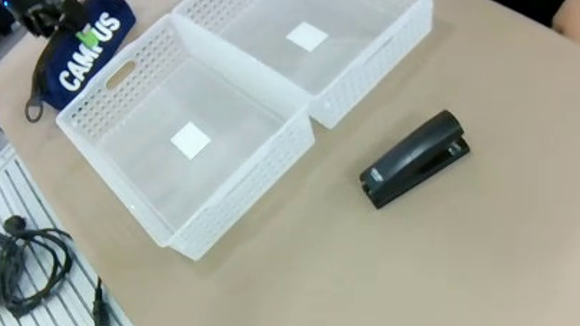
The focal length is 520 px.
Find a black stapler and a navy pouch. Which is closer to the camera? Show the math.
Black stapler: pixel (434, 145), depth ≈ 49.3 cm
Navy pouch: pixel (66, 63), depth ≈ 73.4 cm
Depths: 49.3 < 73.4
Answer: black stapler
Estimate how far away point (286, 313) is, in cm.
51.2
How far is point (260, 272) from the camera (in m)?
0.540
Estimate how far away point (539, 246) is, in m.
0.461
